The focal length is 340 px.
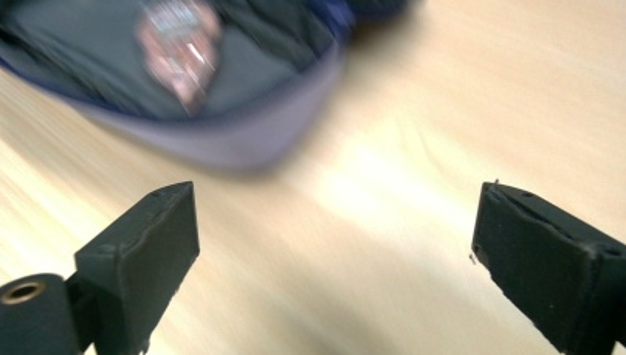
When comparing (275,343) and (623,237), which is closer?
(275,343)

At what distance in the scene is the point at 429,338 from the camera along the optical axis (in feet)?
0.461

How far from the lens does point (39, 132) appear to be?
0.613ft

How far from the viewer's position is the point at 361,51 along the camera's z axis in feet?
0.729

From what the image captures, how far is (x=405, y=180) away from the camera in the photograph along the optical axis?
176mm

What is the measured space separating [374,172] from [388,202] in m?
0.018

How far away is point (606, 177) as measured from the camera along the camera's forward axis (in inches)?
7.05

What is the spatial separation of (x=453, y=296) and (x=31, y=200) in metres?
0.208

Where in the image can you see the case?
(234, 144)

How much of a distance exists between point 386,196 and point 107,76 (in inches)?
6.58

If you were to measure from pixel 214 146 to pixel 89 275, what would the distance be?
94 mm

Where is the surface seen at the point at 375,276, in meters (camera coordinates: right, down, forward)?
(0.028, 0.045, 0.152)

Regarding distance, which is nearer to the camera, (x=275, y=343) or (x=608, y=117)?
(x=275, y=343)

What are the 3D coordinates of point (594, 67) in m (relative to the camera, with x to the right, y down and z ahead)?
(0.182, -0.071, 0.219)

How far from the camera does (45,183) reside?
17.1 cm

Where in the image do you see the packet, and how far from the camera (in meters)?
(178, 42), 0.207 meters

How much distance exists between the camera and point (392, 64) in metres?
0.217

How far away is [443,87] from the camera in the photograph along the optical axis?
208mm

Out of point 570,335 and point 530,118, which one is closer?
point 570,335
